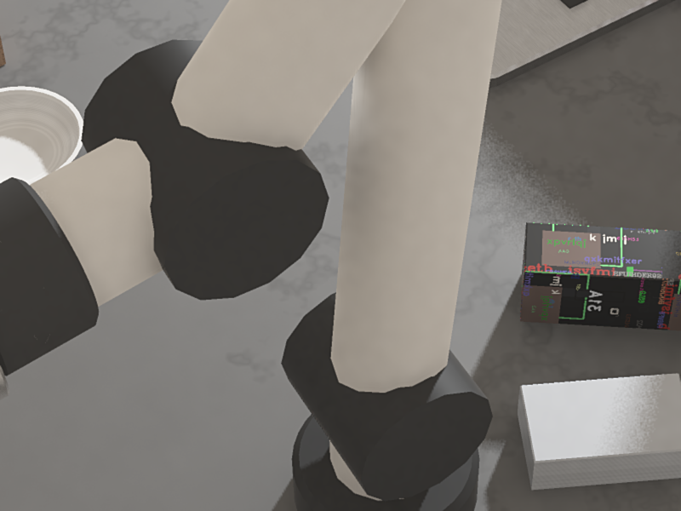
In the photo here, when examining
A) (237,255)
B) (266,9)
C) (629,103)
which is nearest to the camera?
(266,9)

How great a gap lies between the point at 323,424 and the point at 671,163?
1.162 ft

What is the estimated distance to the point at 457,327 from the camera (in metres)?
1.09

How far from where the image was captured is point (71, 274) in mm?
743

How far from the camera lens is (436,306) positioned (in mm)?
870

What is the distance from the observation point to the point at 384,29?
0.74 metres

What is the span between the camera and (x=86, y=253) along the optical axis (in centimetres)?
75.0

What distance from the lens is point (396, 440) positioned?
90.8 cm

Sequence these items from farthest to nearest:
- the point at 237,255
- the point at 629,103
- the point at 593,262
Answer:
the point at 629,103, the point at 593,262, the point at 237,255

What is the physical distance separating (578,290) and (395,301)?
238 mm

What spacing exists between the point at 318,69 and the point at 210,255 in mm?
92

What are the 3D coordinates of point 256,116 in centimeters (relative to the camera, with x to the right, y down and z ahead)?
(-3.3, -5.5, 74.6)

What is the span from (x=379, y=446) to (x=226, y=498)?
0.15m

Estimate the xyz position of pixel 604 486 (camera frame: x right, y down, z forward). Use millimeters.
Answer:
(144, 126, 1020)

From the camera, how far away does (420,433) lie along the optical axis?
3.003 feet

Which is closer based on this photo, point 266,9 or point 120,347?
point 266,9

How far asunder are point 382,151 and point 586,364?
32.3 cm

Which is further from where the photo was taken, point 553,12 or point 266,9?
point 553,12

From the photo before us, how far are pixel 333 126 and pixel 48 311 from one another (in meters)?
0.49

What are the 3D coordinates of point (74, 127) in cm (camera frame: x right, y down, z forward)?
(-16.8, -8.1, 118.7)

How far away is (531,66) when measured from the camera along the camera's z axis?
1.23m

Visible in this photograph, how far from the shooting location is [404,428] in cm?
90.5
